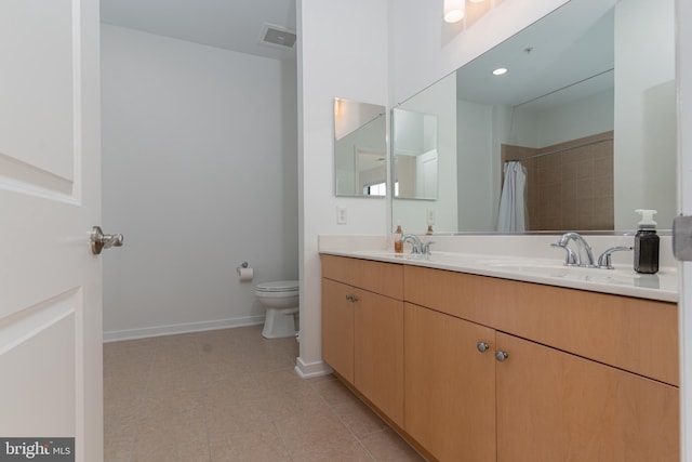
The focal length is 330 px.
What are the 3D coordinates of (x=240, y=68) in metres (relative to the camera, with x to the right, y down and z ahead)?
(-1.03, -1.58, 3.23)

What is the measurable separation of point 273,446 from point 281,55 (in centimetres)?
327

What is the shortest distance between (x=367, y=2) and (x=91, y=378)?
100.0 inches

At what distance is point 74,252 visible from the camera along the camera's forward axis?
1.98 ft

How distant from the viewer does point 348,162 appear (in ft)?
7.30

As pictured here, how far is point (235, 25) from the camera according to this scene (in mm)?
2809

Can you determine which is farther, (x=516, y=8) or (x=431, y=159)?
(x=431, y=159)

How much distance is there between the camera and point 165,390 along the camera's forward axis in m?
1.92

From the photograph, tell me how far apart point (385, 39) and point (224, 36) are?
155 centimetres

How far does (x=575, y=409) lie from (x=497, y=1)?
1687 mm

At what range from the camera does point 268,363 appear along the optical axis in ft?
7.56

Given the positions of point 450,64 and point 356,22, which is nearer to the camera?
point 450,64

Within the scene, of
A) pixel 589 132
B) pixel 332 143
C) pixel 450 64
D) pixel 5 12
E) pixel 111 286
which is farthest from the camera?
pixel 111 286

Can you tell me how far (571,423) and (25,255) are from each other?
105 cm

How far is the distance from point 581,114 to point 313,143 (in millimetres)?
1412

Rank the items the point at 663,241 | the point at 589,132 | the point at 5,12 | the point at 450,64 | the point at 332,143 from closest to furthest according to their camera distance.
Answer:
1. the point at 5,12
2. the point at 663,241
3. the point at 589,132
4. the point at 450,64
5. the point at 332,143

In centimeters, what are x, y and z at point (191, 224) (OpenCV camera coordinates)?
(-142, -6, 305)

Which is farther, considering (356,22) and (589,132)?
(356,22)

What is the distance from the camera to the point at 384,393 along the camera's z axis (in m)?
1.46

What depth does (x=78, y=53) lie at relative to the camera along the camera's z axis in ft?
2.11

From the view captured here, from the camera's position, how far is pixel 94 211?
0.74 metres

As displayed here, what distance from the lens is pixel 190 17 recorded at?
8.89 feet

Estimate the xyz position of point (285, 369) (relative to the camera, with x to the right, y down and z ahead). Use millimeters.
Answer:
(-396, 914, 2193)
